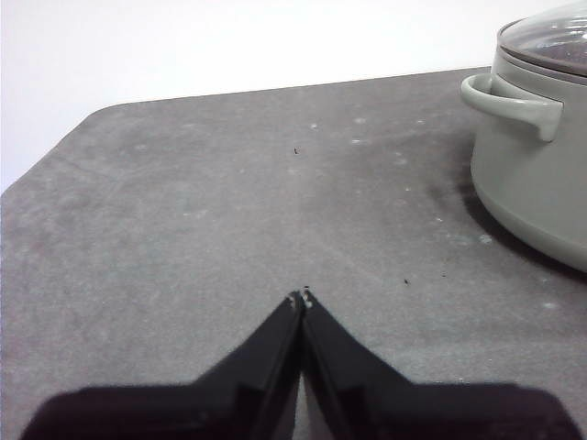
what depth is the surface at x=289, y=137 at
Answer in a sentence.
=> In camera coordinates, the surface at x=289, y=137 has a depth of 55.4 cm.
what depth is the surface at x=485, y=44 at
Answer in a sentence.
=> In camera coordinates, the surface at x=485, y=44 has a depth of 73.8 cm.
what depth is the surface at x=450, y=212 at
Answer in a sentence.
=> In camera coordinates, the surface at x=450, y=212 has a depth of 37.5 cm.
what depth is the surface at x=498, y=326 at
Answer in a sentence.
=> In camera coordinates, the surface at x=498, y=326 has a depth of 26.4 cm.
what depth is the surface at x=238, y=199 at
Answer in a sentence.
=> In camera coordinates, the surface at x=238, y=199 has a depth of 42.7 cm.
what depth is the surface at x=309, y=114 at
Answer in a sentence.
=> In camera coordinates, the surface at x=309, y=114 has a depth of 61.8 cm.
